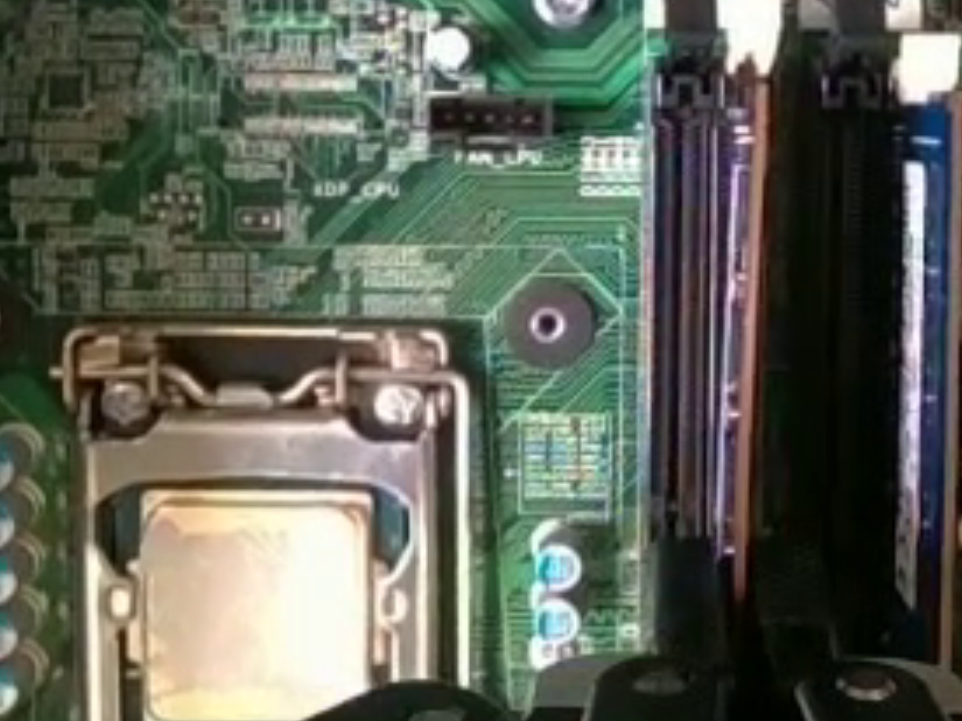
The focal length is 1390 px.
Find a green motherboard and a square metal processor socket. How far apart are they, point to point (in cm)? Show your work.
Green motherboard: at (68, 362), depth ~ 17.8 cm
Square metal processor socket: at (253, 579), depth ~ 18.1 cm
Gap in the image plane ~ 3.7 cm
Depth gap = 18.1 - 17.8 = 0.3 cm
Total distance = sqrt(gap in the image plane**2 + depth gap**2) = sqrt(3.7**2 + 0.3**2) = 3.7 cm
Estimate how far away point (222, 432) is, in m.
0.18
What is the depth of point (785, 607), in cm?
14.1
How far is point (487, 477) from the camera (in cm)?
18.6
